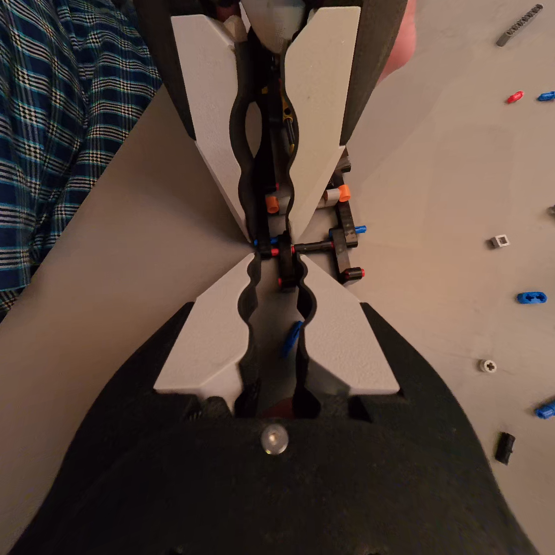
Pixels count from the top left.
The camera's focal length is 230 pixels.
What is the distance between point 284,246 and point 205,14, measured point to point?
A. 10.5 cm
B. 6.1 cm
A
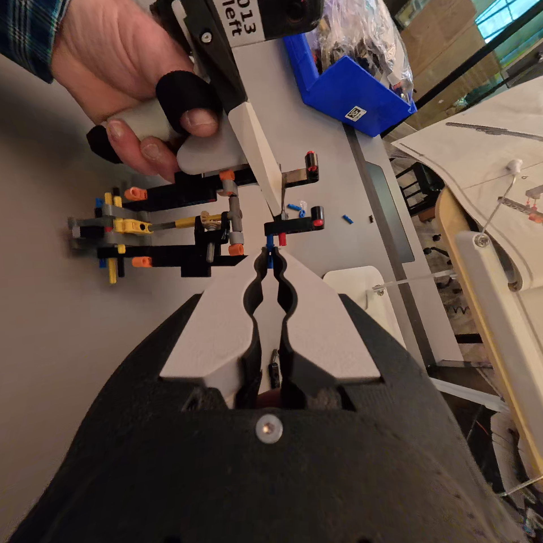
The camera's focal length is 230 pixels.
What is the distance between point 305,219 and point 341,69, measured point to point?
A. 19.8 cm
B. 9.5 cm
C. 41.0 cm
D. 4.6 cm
C
